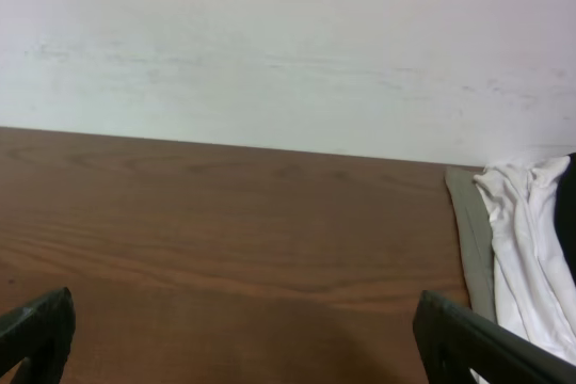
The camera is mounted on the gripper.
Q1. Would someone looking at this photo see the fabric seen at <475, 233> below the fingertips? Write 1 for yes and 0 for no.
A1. 0

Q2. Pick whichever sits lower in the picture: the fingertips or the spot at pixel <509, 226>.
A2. the fingertips

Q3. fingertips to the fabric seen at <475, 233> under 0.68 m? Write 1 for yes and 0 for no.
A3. 1

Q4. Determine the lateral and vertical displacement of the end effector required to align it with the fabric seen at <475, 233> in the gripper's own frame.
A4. right by 0.274 m / down by 0.145 m

